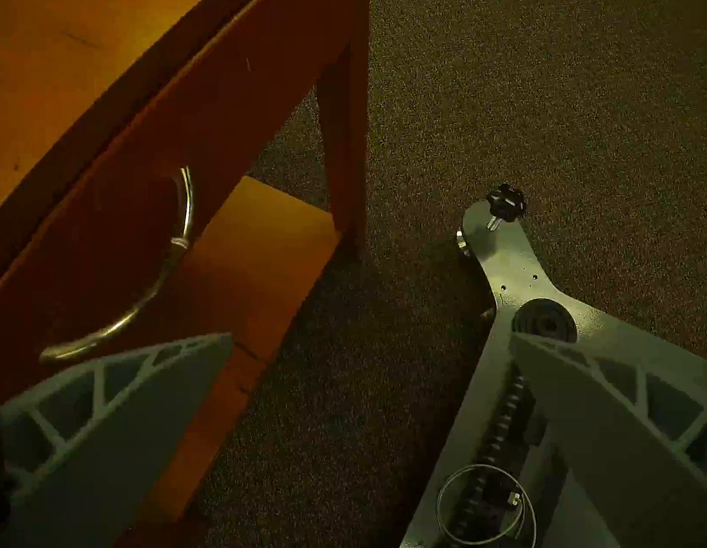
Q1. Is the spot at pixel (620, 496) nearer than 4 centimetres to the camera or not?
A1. nope

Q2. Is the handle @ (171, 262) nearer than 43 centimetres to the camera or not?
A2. yep

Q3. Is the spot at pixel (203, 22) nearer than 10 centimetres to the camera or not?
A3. nope

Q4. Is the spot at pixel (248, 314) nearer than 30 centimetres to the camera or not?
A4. nope

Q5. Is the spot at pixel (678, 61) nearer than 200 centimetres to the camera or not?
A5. yep

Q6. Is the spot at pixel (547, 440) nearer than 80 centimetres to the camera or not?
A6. yep

